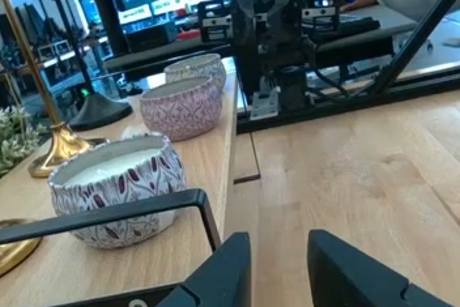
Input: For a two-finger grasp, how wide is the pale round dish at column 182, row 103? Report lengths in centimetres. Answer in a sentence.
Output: The real-world width of the pale round dish at column 182, row 103 is close to 6.1 centimetres.
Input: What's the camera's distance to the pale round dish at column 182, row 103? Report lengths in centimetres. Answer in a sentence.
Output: Relative to the camera, the pale round dish at column 182, row 103 sits at a depth of 30.4 centimetres.
